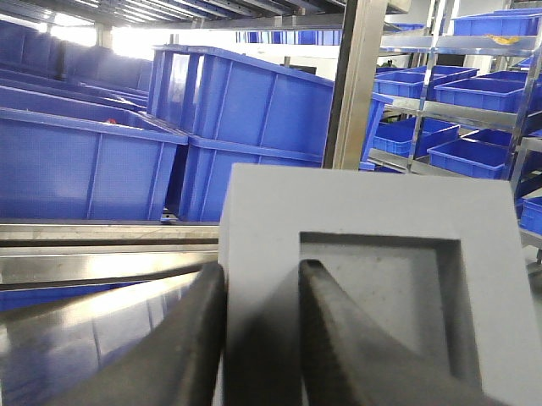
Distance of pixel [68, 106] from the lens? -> Close to 929 mm.
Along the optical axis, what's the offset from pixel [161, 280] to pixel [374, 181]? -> Estimated -520 mm.
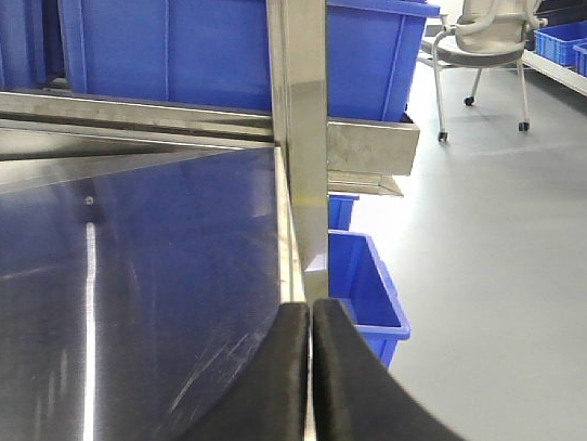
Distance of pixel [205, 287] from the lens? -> Close to 384 mm.
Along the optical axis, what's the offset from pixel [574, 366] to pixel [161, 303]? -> Estimated -1008 mm.
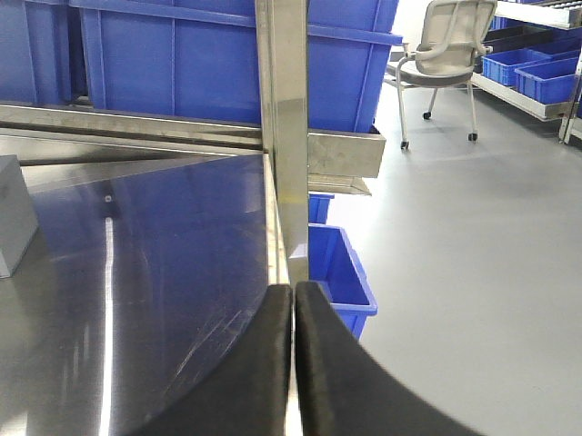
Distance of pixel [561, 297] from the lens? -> Close to 1536 mm.
